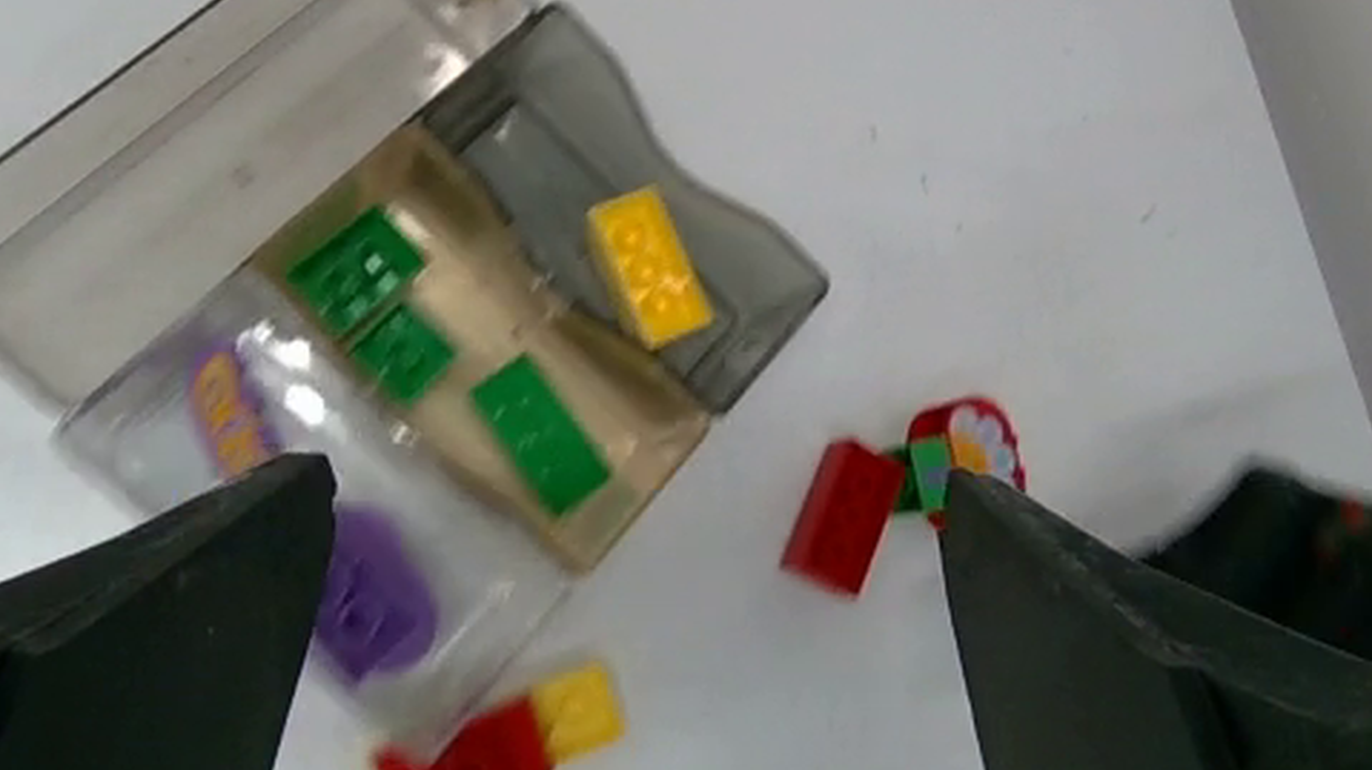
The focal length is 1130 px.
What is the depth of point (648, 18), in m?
0.532
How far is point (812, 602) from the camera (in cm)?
50.1
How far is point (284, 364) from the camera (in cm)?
42.9
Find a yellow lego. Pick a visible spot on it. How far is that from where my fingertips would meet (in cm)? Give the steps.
Where the fingertips would meet: at (630, 488), depth ≈ 14.9 cm
Yellow lego: at (651, 267), depth ≈ 47.5 cm
Ahead = object depth - fingertip depth = 47.5 - 14.9 = 32.6 cm
Right of the fingertips ≈ -0.4 cm
Down from the fingertips ≈ -5.7 cm
Total distance = sqrt(ahead^2 + right^2 + down^2) = sqrt(32.6^2 + (-0.4)^2 + (-5.7)^2) = 33.1 cm
